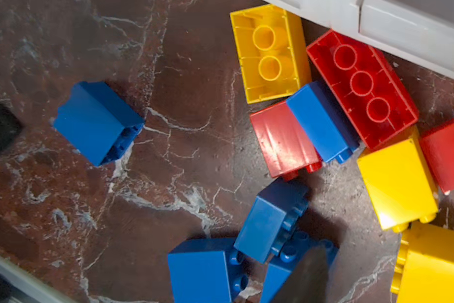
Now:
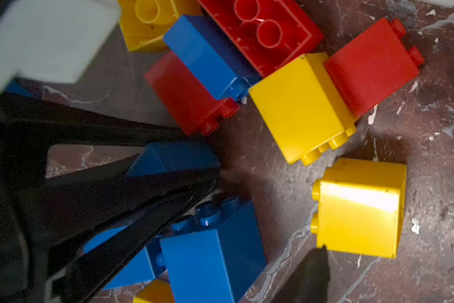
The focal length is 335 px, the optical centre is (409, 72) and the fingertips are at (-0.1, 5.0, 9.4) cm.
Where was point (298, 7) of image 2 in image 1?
[401, 84]
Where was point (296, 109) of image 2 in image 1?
[397, 184]
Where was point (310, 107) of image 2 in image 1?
[410, 185]
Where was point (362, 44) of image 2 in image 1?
out of view
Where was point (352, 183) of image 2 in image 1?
[438, 258]
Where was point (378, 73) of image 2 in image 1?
out of view
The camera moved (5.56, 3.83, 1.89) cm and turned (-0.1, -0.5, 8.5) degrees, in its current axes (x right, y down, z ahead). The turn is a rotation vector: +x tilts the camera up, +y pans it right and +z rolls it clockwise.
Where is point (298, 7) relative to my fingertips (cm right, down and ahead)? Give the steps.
Same point in image 1: (401, 84)
Lens distortion: small
Corrected for the turn = (401, 84) rotated by (0.1, 0.5, -8.5) degrees = (406, 84)
Shift in x = 406 - 298 = 108 px
Pixels from centre = 406 - 409 = -3 px
Depth = (focal length · move right - pixels from centre · move ahead) / shift = (335 · 5.56 - (-3) · 1.89) / 108 = (1862.6 - (-5.67)) / 108 = 1868.27 / 108 = 17.3 cm
Right of the camera ≈ -5.7 cm
Down from the camera ≈ -3.2 cm
Offset = (right, down, depth) - fingertips = (-5.7, -3.2, 17.3) - (-0.1, 5.0, 9.4) = (-5.6, -8.2, 7.9) cm
If I closed now, would that point be between the fingertips? no
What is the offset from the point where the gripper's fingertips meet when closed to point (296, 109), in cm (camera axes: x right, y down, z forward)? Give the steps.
Same point in image 1: (397, 184)
Lens distortion: small
Corrected for the turn = (397, 184) rotated by (0.1, 0.5, -8.5) degrees = (417, 184)
Shift in x = 417 - 296 = 121 px
Pixels from centre = 417 - 409 = 8 px
Depth = (focal length · move right - pixels from centre · move ahead) / shift = (335 · 5.56 - 8 · 1.89) / 121 = (1862.6 - 15.12) / 121 = 1847.48 / 121 = 15.3 cm
Right of the camera ≈ -5.1 cm
Down from the camera ≈ 1.5 cm
Offset = (right, down, depth) - fingertips = (-5.1, 1.5, 15.3) - (-0.1, 5.0, 9.4) = (-5.0, -3.5, 5.9) cm
If I closed now, would that point be between the fingertips? no
